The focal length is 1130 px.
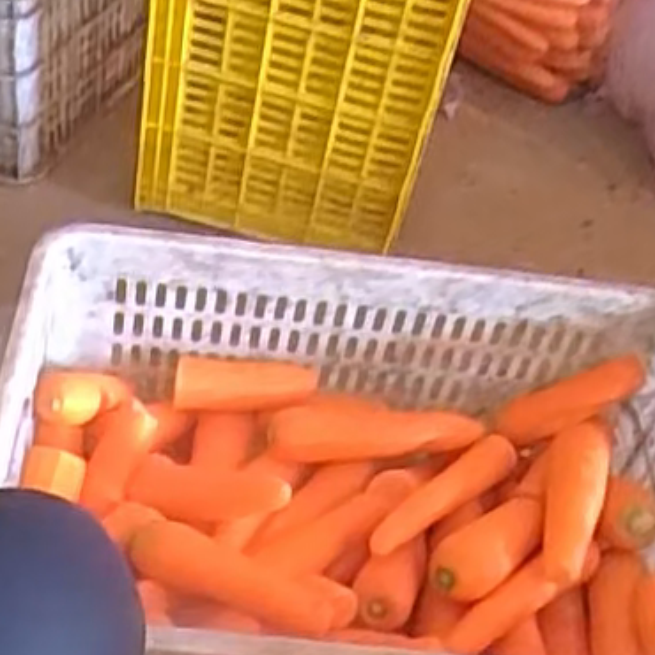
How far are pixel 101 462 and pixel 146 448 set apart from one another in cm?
3.6

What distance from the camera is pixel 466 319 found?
936mm

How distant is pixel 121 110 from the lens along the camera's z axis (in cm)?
144.1

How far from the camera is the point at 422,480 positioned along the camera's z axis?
921mm

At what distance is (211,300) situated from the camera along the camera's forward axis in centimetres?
90.7

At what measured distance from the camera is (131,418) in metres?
0.853

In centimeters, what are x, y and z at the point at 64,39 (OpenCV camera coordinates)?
(-29.9, -32.7, 126.1)

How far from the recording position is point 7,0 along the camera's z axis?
113.8cm

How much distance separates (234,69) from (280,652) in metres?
0.663

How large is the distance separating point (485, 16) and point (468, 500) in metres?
0.772

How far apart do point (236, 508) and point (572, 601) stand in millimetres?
292

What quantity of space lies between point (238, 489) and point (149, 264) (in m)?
0.197

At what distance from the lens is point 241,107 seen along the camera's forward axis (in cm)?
116.0

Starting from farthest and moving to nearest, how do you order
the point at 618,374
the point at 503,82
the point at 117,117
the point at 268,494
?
the point at 503,82 → the point at 117,117 → the point at 618,374 → the point at 268,494

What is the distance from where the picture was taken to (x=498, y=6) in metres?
1.456

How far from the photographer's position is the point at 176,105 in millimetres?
1176

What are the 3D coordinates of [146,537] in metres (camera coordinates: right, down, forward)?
(-0.125, 0.144, 0.769)

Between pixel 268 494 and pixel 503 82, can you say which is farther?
pixel 503 82

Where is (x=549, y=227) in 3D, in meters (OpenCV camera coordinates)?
(0.272, -0.124, 1.439)

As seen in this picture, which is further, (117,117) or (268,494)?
(117,117)

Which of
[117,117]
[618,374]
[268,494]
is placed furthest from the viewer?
[117,117]

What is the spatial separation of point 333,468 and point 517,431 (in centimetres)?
16.5
